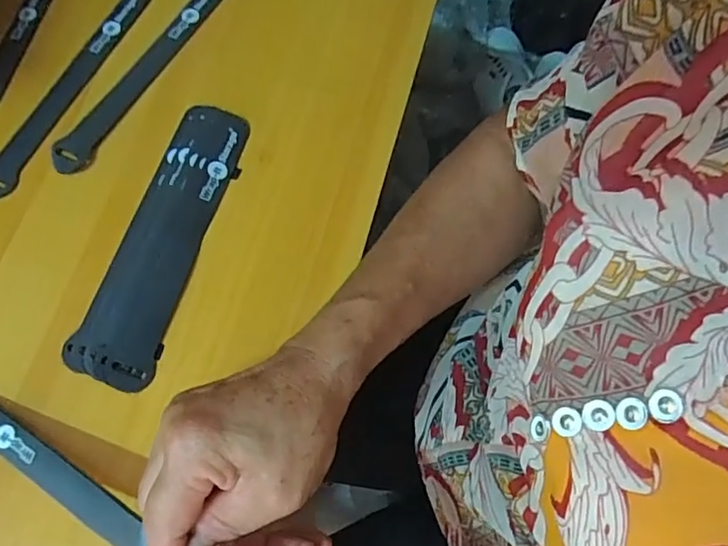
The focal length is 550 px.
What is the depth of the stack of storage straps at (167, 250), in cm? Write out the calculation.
Endpoints: (216, 107), (98, 382)
Real size ≈ 19.1 cm
Apparent size = √((216 - 98)² + (382 - 107)²) = 299 px
Distance from the camera = focal length × real size / apparent size = 550 × 19.1 / 299 = 35.1 cm
